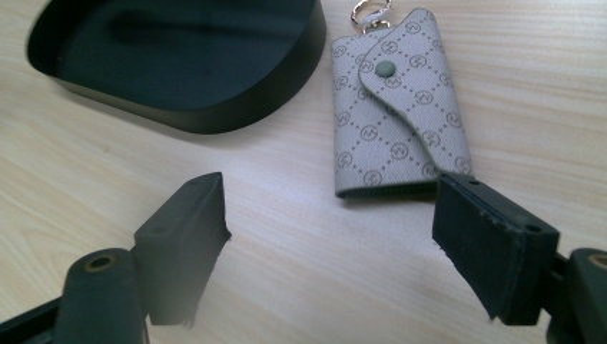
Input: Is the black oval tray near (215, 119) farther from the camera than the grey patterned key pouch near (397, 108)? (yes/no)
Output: Yes.
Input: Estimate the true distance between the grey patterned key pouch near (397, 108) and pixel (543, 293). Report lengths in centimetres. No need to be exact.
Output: About 10 cm, straight-line.
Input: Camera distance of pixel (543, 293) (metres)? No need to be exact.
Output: Its depth is about 0.07 m.
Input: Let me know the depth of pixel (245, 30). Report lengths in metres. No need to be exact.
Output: Looks like 0.25 m.
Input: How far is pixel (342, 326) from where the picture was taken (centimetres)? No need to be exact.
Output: 14 cm, roughly.
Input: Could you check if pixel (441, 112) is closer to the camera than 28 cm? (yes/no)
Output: Yes.
